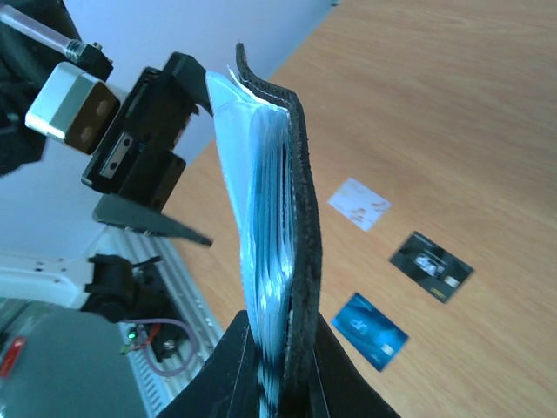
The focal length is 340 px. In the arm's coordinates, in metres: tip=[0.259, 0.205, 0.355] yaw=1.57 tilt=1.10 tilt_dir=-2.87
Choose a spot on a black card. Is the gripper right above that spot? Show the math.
Black card: pixel (420, 259)
Where the gripper would land: (435, 400)
Error right in the picture ≈ 0.018 m, ignoring height (the point only appears left of the landing spot because of the viewpoint)
Error up in the picture ≈ 0.155 m
Picture right, in the arm's axes = (cos(yaw), sin(yaw)) = (cos(1.57), sin(1.57)) = (0.001, 1.000)
Picture up, in the arm's axes = (-sin(yaw), cos(yaw)) = (-1.000, 0.001)
Move = error right * picture right + error up * picture up = 0.018 * (0.001, 1.000) + 0.155 * (-1.000, 0.001) = (-0.155, 0.018) m
Goal = tip + move = (0.259, 0.205) + (-0.155, 0.018) = (0.104, 0.223) m
Length of the move = sqrt((-0.155)^2 + 0.018^2) = 0.156 m
Lined up (within 0.02 m)? 0.156 >= 0.02, so no
